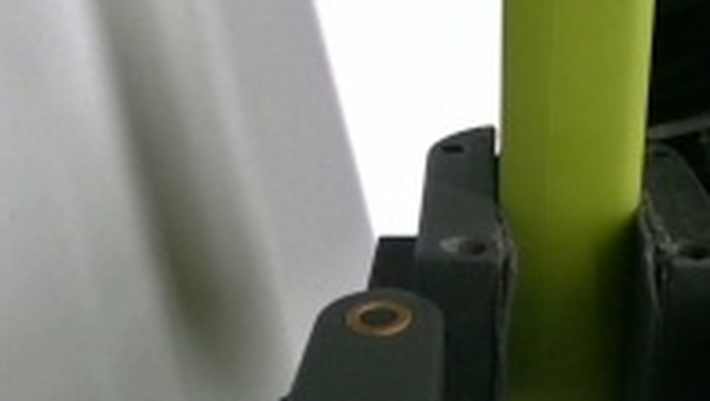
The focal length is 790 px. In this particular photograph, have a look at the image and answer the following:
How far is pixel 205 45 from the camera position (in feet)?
0.56

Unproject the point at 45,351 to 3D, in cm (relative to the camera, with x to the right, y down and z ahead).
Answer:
(-4.6, 2.2, 12.9)

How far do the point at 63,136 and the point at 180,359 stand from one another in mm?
44

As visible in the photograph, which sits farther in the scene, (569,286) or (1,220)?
(1,220)

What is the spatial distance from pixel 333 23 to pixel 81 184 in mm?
97

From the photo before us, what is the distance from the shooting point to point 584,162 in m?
0.07

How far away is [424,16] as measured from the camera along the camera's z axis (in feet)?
0.88

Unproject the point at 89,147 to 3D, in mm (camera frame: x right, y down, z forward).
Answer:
(-45, -9, 142)

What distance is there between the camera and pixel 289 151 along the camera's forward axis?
0.19m

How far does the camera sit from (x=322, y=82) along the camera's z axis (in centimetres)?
20.6

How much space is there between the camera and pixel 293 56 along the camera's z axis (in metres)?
0.20

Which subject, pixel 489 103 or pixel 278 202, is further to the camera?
pixel 489 103

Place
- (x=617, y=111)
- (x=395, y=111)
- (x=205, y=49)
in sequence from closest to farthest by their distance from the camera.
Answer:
1. (x=617, y=111)
2. (x=205, y=49)
3. (x=395, y=111)

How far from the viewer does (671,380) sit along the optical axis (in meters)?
0.07

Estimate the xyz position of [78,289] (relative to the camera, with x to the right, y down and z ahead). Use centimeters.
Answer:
(-4.3, 1.4, 13.6)

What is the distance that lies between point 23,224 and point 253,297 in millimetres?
52

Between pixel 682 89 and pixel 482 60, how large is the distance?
146.8cm

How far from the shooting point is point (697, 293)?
65 mm

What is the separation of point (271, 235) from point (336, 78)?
0.06 m

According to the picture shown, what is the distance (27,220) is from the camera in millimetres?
130

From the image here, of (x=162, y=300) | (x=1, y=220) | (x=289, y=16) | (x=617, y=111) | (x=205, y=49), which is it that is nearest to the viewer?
(x=617, y=111)

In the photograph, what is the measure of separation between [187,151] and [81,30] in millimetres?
30

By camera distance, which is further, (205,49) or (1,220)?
(205,49)
